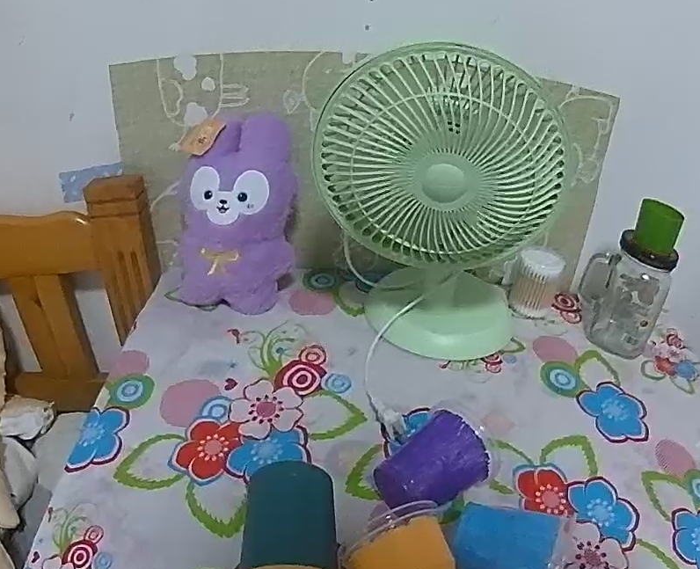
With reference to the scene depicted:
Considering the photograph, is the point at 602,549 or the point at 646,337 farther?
the point at 646,337

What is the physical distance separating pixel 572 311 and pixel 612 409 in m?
0.183

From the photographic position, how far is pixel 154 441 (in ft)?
1.490

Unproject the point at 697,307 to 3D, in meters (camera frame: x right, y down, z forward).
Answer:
(0.542, 0.000, 0.726)

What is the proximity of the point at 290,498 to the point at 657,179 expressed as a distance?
0.612m

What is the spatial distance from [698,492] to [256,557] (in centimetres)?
42.8

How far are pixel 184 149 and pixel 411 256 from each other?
0.987ft

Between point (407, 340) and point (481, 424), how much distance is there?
0.133 meters

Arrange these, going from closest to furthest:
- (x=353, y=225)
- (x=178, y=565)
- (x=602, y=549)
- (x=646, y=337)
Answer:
(x=178, y=565) → (x=602, y=549) → (x=353, y=225) → (x=646, y=337)

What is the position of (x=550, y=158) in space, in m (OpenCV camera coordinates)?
(0.162, -0.111, 0.421)

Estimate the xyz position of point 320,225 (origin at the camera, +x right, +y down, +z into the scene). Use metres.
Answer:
(-0.037, -0.077, 0.697)

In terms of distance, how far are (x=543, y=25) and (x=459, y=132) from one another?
26.9cm

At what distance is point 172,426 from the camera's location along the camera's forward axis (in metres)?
0.472

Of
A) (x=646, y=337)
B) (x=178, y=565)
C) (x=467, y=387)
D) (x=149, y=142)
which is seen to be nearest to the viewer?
(x=178, y=565)

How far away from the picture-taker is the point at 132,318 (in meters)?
0.705

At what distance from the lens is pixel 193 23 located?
55.8 cm

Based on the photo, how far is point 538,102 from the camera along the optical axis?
0.400m

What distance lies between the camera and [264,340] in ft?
1.928

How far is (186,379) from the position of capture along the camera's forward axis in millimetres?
528

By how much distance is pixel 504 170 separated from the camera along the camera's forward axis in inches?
16.65

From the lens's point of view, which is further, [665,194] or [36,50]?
[665,194]

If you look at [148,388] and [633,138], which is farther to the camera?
[633,138]

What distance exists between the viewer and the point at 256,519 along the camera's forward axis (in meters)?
0.336
